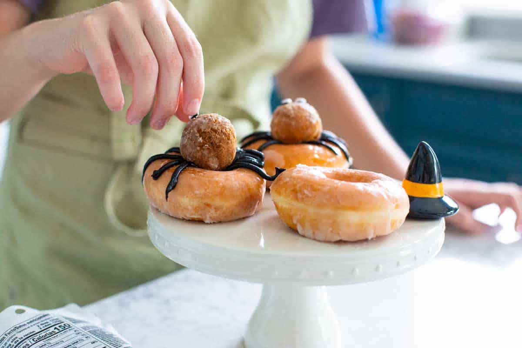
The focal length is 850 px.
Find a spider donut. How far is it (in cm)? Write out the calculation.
Position in the image: (206, 174)
Endpoints: (142, 178), (282, 170)
Apparent span = √((282 - 142)² + (178 - 170)²) = 140 px
True span ≈ 9.6 cm
Depth = focal length × true span / apparent span = 850 × 9.6 / 140 = 58.3 cm
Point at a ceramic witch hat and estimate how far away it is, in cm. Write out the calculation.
Position in the image: (427, 186)
Endpoints: (417, 145), (434, 218)
Apparent span = √((434 - 417)² + (218 - 145)²) = 75 px
True span ≈ 5.3 cm
Depth = focal length × true span / apparent span = 850 × 5.3 / 75 = 60.1 cm
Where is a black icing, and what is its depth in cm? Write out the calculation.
Position in the image: (182, 164)
Endpoints: (143, 168), (283, 169)
Apparent span = √((283 - 143)² + (169 - 168)²) = 140 px
True span ≈ 9.9 cm
Depth = focal length × true span / apparent span = 850 × 9.9 / 140 = 60.1 cm
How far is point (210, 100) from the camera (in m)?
0.820
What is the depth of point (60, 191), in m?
0.809
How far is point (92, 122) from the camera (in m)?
0.787
